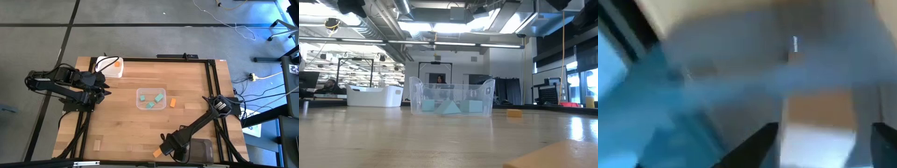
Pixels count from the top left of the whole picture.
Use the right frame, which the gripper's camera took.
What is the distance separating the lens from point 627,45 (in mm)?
190

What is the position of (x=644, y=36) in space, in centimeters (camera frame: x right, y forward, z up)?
(-5.8, 18.6, 2.7)

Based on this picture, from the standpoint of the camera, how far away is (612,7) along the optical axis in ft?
0.57

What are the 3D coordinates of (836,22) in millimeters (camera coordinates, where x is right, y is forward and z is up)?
(47, 153, 33)

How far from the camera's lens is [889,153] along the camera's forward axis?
0.09 meters

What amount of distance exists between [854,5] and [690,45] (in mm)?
95

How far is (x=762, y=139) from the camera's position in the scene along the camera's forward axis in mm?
86

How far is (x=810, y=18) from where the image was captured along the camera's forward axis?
156mm

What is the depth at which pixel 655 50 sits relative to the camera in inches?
7.48

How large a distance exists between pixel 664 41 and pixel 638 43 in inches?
0.55

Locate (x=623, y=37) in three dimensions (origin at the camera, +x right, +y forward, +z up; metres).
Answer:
(-0.070, 0.187, 0.027)

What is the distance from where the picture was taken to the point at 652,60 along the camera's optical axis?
0.19 m

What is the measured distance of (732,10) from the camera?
0.16 m

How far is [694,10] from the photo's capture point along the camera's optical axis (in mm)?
170
